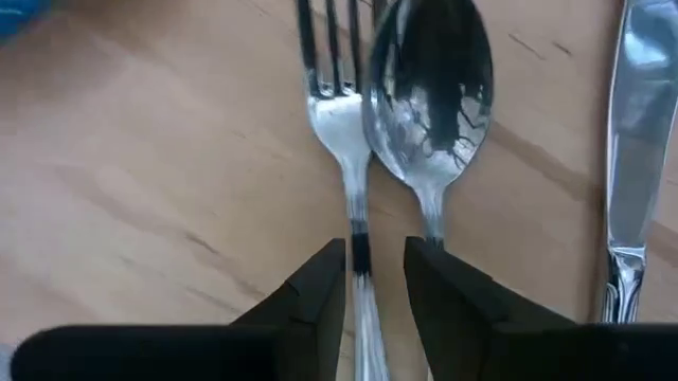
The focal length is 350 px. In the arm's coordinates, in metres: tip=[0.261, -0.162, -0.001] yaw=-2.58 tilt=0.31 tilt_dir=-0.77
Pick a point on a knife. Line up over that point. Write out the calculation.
Knife: pixel (643, 93)
Where the gripper would land: (374, 246)
Offset right in the picture ≈ 0.082 m
Offset up in the picture ≈ 0.049 m
Picture right, in the arm's axes = (cos(yaw), sin(yaw)) = (cos(-2.58), sin(-2.58)) = (-0.846, -0.533)
Picture up, in the arm's axes = (-sin(yaw), cos(yaw)) = (0.533, -0.846)
Move = offset right × picture right + offset up × picture up = 0.082 × (-0.846, -0.533) + 0.049 × (0.533, -0.846) = (-0.043, -0.085) m
Goal = tip + move = (0.261, -0.162) + (-0.043, -0.085) = (0.218, -0.247) m
Length of the move = √((-0.043)² + (-0.085)²) = 0.095 m
Already lined up (within 0.02 m)? 0.095 ≥ 0.02, so no
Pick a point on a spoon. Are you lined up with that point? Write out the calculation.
Spoon: pixel (429, 94)
Where the gripper would land: (374, 246)
Offset right in the picture ≈ 0.016 m
Offset up in the picture ≈ 0.048 m
Picture right, in the arm's axes = (cos(yaw), sin(yaw)) = (cos(-2.58), sin(-2.58)) = (-0.846, -0.533)
Picture up, in the arm's axes = (-sin(yaw), cos(yaw)) = (0.533, -0.846)
Move = offset right × picture right + offset up × picture up = 0.016 × (-0.846, -0.533) + 0.048 × (0.533, -0.846) = (0.012, -0.049) m
Goal = tip + move = (0.261, -0.162) + (0.012, -0.049) = (0.273, -0.211) m
Length of the move = √(0.012² + (-0.049)²) = 0.050 m
Lined up (within 0.02 m)? 0.050 ≥ 0.02, so no
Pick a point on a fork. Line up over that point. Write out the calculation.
Fork: pixel (333, 95)
Where the gripper would land: (374, 246)
Offset right in the picture ≈ -0.013 m
Offset up in the picture ≈ 0.049 m
Picture right, in the arm's axes = (cos(yaw), sin(yaw)) = (cos(-2.58), sin(-2.58)) = (-0.846, -0.533)
Picture up, in the arm's axes = (-sin(yaw), cos(yaw)) = (0.533, -0.846)
Move = offset right × picture right + offset up × picture up = -0.013 × (-0.846, -0.533) + 0.049 × (0.533, -0.846) = (0.037, -0.035) m
Goal = tip + move = (0.261, -0.162) + (0.037, -0.035) = (0.298, -0.197) m
Length of the move = √(0.037² + (-0.035)²) = 0.051 m
Already lined up (within 0.02 m)? 0.051 ≥ 0.02, so no
